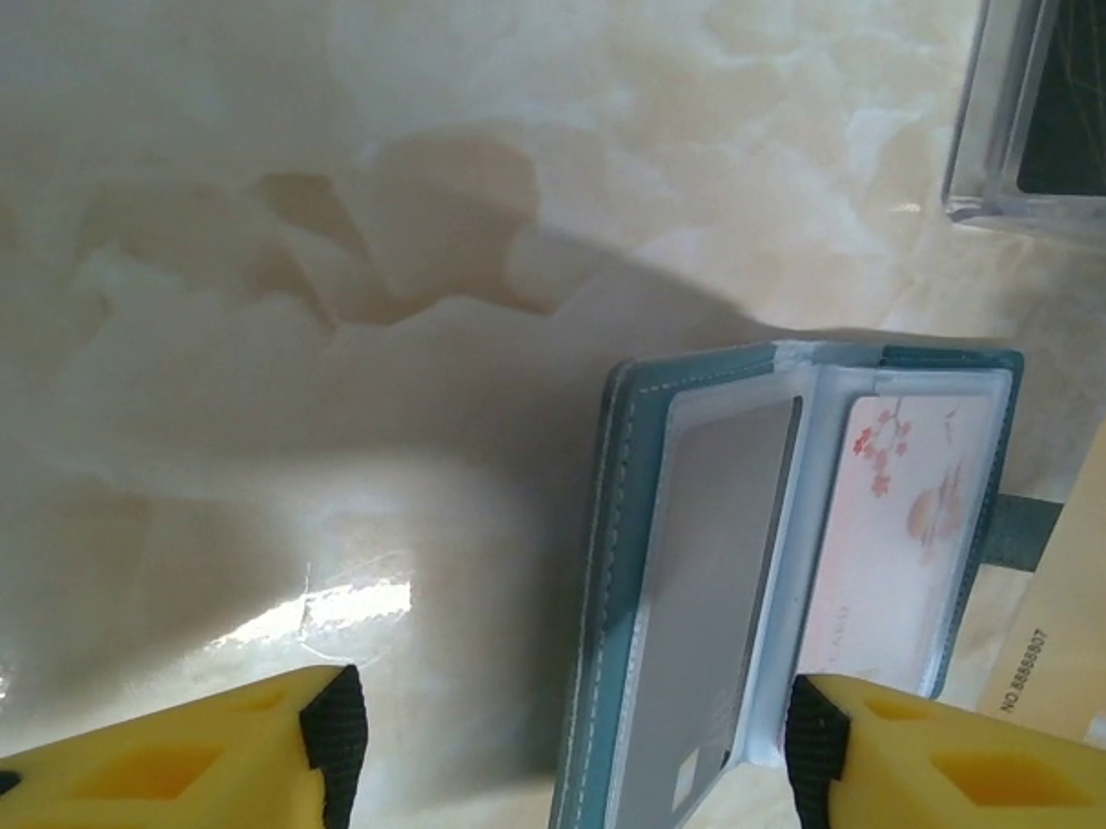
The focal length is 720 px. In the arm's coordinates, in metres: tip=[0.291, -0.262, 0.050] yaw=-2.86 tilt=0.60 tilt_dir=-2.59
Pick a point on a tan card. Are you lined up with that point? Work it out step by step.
Tan card: pixel (1094, 593)
Going straight down, the gripper lands at: (460, 589)
Offset right in the picture ≈ 0.142 m
Offset up in the picture ≈ -0.023 m
Picture right, in the arm's axes = (cos(yaw), sin(yaw)) = (cos(-2.86), sin(-2.86)) = (-0.961, -0.278)
Picture up, in the arm's axes = (-sin(yaw), cos(yaw)) = (0.278, -0.961)
Move = offset right × picture right + offset up × picture up = 0.142 × (-0.961, -0.278) + (-0.023) × (0.278, -0.961) = (-0.143, -0.017) m
New position = tip + move = (0.291, -0.262) + (-0.143, -0.017) = (0.148, -0.279) m
Distance to move = √((-0.143)² + (-0.017)²) = 0.144 m
Lined up (within 0.02 m)? 0.144 ≥ 0.02, so no
